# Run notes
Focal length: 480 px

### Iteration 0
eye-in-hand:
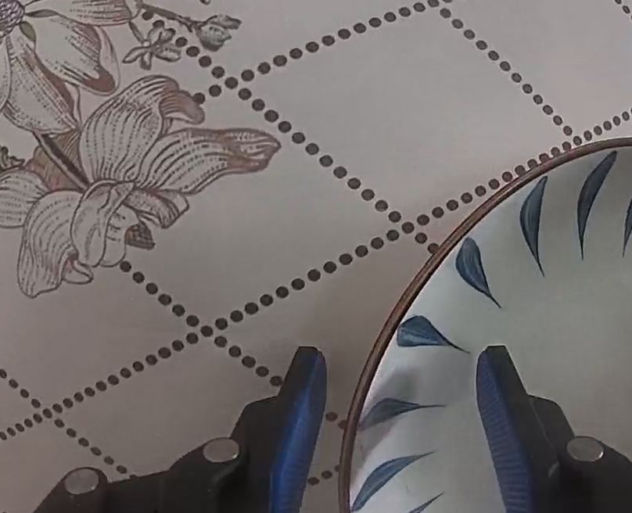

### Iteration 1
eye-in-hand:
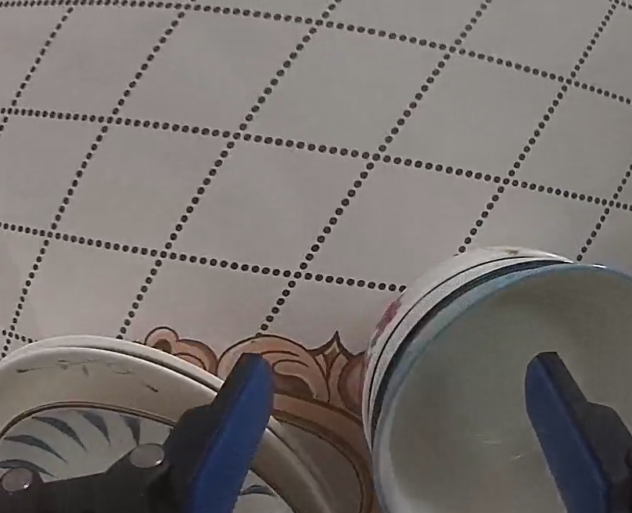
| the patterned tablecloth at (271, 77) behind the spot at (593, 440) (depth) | 12.7cm |
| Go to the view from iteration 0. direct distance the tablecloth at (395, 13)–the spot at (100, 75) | 8.6cm |
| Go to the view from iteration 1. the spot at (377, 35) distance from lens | 20.0cm |
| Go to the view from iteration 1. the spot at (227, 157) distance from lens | 20.8cm |
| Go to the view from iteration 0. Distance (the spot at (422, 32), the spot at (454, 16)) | 1.2cm |
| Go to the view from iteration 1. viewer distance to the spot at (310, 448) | 23.0cm |
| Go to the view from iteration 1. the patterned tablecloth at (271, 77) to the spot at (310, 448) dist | 17.8cm |
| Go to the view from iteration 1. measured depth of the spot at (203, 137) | 20.6cm |
